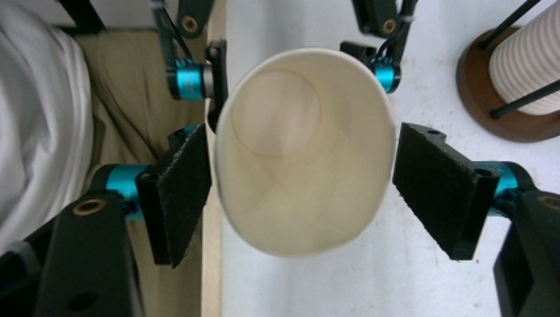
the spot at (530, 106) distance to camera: 229 millimetres
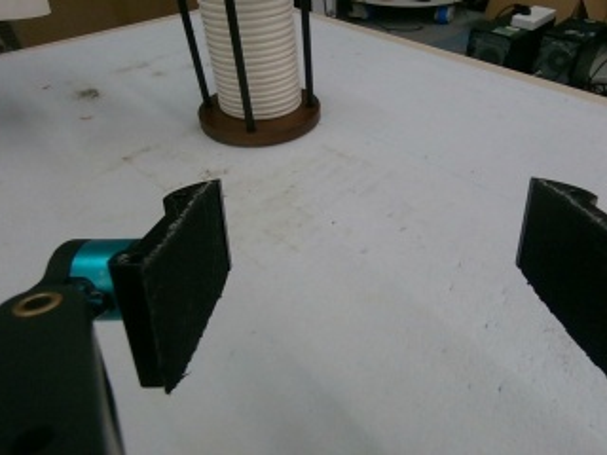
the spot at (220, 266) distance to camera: 110 millimetres
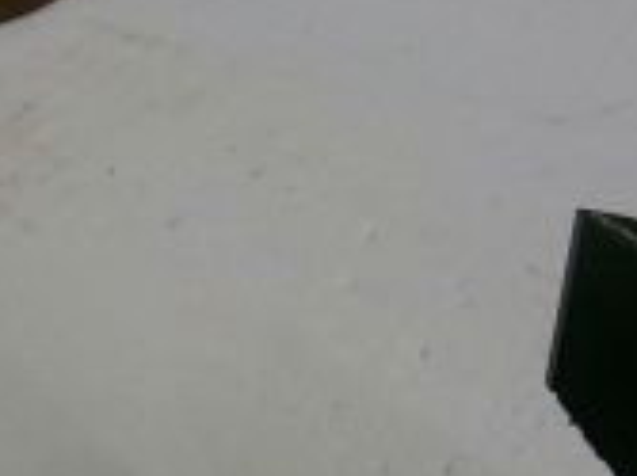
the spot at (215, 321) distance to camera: 211 millimetres
